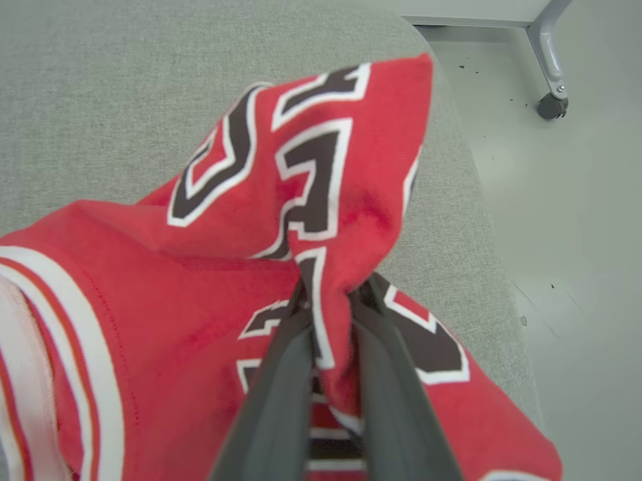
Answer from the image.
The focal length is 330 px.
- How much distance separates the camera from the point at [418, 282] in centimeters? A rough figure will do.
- It's 20 centimetres away.
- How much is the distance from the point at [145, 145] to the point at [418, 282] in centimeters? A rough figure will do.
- About 19 centimetres, straight-line.
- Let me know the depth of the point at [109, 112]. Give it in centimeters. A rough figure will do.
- It's about 21 centimetres away.
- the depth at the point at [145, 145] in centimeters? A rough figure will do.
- Roughly 21 centimetres from the viewpoint.
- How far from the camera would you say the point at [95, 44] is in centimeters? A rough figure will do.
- 22 centimetres, roughly.
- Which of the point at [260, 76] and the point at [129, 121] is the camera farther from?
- The point at [260, 76], by depth.
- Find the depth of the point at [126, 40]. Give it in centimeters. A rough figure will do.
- I'd estimate 23 centimetres.
